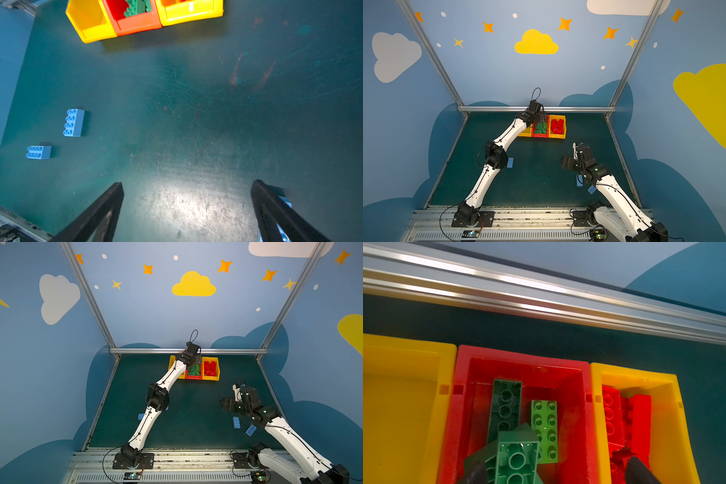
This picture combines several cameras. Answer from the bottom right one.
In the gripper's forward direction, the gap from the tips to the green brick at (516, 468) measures 3.1 cm.
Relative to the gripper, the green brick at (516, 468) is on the left.
